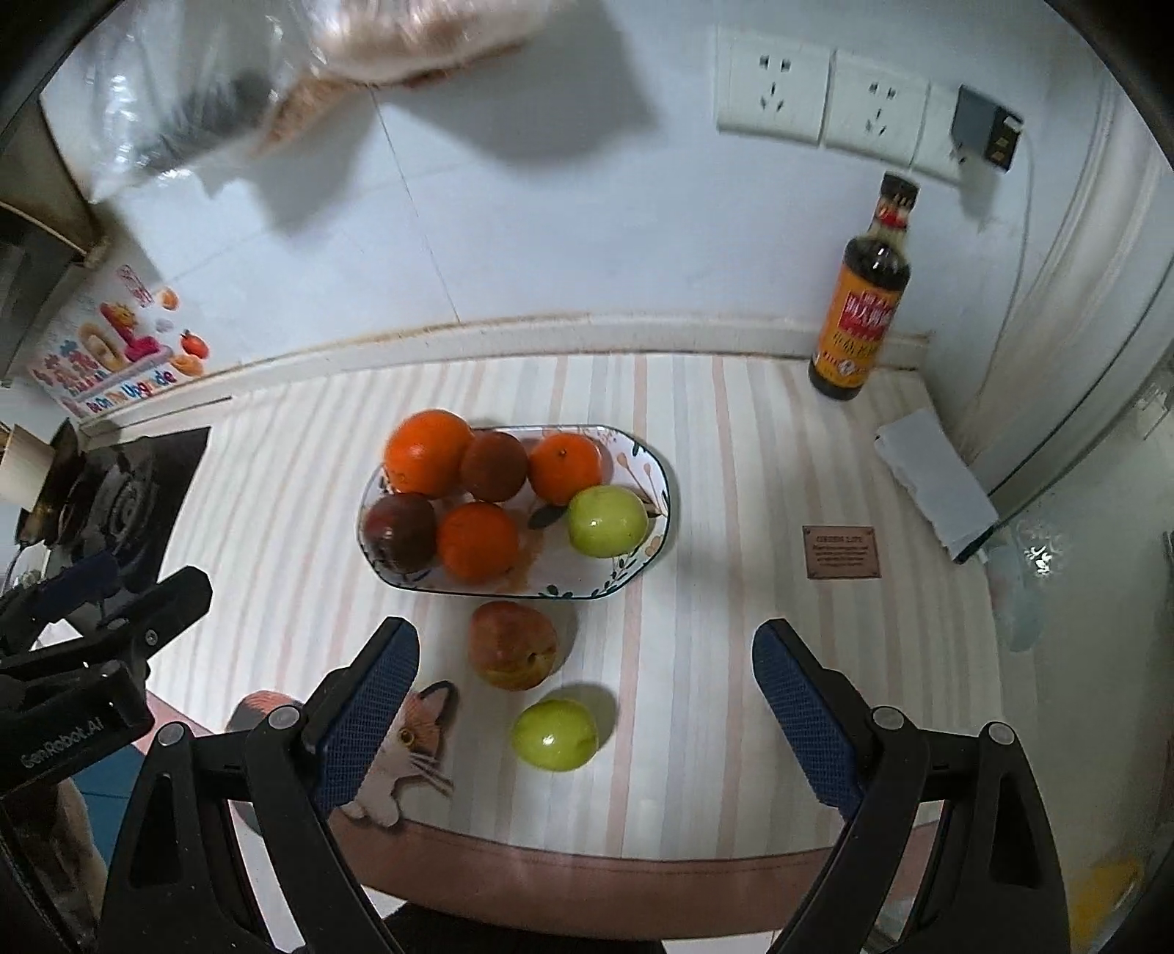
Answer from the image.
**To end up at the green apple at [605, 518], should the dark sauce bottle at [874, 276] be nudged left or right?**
left

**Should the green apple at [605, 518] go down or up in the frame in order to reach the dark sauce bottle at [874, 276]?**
up

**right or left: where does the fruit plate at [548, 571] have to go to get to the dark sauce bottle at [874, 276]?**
right

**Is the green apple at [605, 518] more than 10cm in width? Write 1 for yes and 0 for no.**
0

